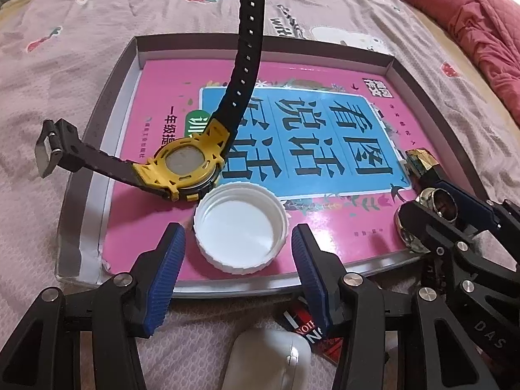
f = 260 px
Input: Let's figure out how wide the cap is. Measure in centimeters. Just the number.
Output: 5.0
